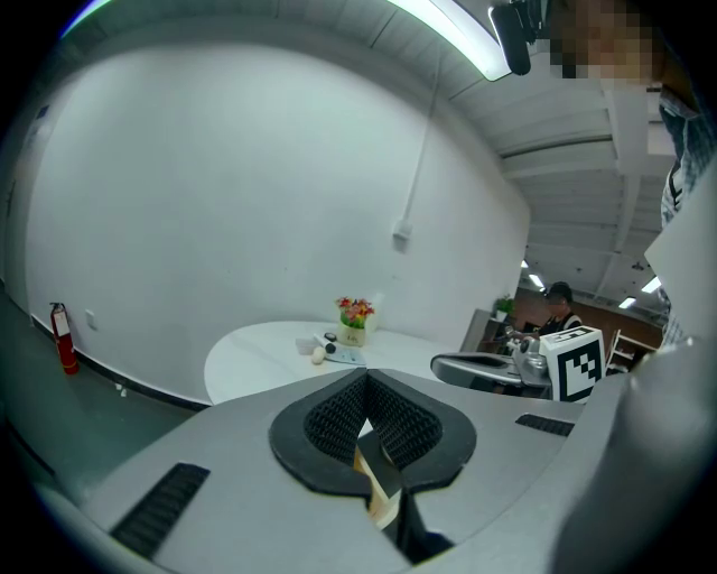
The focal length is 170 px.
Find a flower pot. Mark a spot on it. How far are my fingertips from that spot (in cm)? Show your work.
Where the fingertips would meet: pixel (373, 364), depth ≈ 11.0 cm
Flower pot: pixel (352, 338), depth ≈ 65.0 cm
Forward = object depth − fingertip depth = 65.0 − 11.0 = 54.0 cm
Right of the fingertips ≈ -4.5 cm
Down from the fingertips ≈ 15.0 cm
Straight-line distance = √(forward² + right² + down²) = √(54.0² + (-4.5)² + 15.0²) = 56.2 cm
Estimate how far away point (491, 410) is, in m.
0.054
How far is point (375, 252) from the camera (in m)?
0.854
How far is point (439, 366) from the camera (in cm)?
17.8
